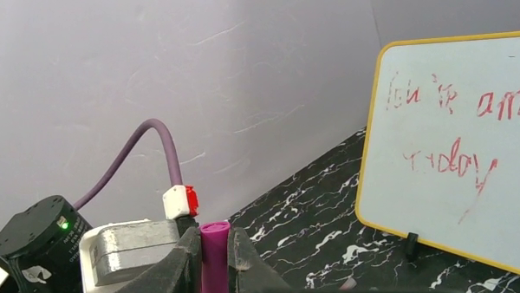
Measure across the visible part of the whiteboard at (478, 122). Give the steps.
True size ~ 28.0 cm
Opposite edges: (478, 35), (478, 260)
Size in pixels = 260 - 35 = 225 px
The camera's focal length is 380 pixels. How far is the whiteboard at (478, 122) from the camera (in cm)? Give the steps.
Distance from the camera = focal length * true size / size in pixels = 380 * 28.0 / 225 = 47.3 cm
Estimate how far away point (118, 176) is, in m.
0.707
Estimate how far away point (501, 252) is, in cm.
45.6
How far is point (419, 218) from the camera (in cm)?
53.0
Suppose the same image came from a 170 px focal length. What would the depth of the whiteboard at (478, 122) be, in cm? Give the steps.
Distance from the camera = focal length * true size / size in pixels = 170 * 28.0 / 225 = 21.2 cm
